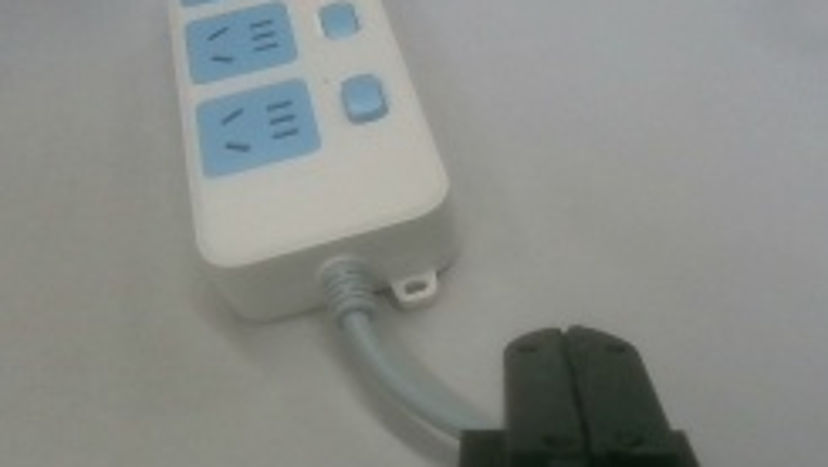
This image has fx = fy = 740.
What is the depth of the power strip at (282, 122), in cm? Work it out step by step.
True span: about 7.1 cm
Endpoints: (183, 135), (421, 106)
Apparent span = sqrt((421 - 183)^2 + (135 - 106)^2) = 240 px
Distance = focal length * true span / apparent span = 740 * 7.1 / 240 = 21.9 cm
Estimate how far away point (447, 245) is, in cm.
21.5
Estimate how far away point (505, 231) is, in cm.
23.1
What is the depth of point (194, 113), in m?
0.222
